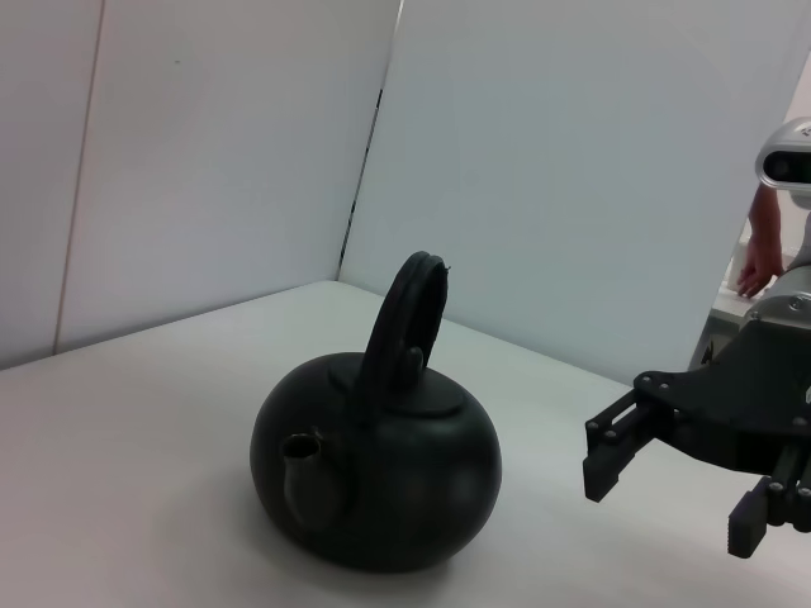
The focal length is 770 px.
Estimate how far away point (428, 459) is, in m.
0.376
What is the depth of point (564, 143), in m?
0.793
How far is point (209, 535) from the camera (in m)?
0.395
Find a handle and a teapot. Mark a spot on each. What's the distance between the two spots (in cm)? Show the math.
Handle: at (407, 326), depth ≈ 37.6 cm
Teapot: at (375, 455), depth ≈ 36.7 cm
Difference in the image plane ≈ 6.3 cm
Depth difference = 37.6 - 36.7 = 0.9 cm
Distance = √(difference in the image plane² + depth difference²) = √(6.3² + 0.9²) = 6.4 cm
